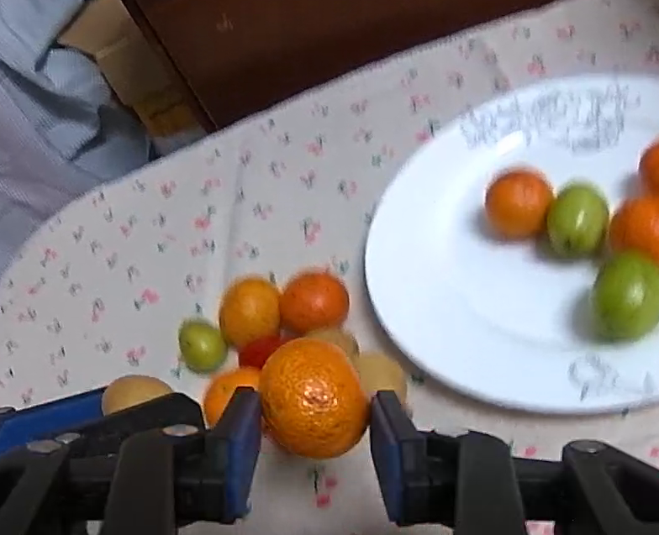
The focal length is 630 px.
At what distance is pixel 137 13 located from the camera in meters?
0.480

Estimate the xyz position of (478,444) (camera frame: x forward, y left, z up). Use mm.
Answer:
(96, -24, -29)

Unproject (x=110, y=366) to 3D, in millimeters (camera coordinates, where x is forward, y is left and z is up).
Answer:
(349, 128, -59)

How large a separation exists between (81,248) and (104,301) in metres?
0.082

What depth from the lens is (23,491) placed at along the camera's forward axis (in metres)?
0.075

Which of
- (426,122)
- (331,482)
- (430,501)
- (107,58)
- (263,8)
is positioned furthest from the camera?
(107,58)

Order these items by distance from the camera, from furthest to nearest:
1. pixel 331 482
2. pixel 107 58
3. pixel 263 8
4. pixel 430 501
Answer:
pixel 107 58 → pixel 263 8 → pixel 331 482 → pixel 430 501

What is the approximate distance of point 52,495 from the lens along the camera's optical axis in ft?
0.258

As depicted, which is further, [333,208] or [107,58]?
[107,58]

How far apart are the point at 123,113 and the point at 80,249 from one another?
1.038 feet

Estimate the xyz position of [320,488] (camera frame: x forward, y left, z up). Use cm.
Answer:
(24.0, 0.3, -8.8)

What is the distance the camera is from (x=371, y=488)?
23.1 cm

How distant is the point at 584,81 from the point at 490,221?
0.118m

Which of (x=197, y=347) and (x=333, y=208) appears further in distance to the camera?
(x=333, y=208)

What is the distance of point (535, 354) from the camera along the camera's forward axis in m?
0.228

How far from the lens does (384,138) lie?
0.386 metres

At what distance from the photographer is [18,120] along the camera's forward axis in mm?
627

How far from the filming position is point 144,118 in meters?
0.711

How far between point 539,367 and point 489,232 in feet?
0.286

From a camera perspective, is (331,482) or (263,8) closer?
(331,482)

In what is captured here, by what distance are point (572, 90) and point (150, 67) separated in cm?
48.3

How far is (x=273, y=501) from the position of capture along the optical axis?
0.798 ft

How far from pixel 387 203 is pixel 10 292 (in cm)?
32.5
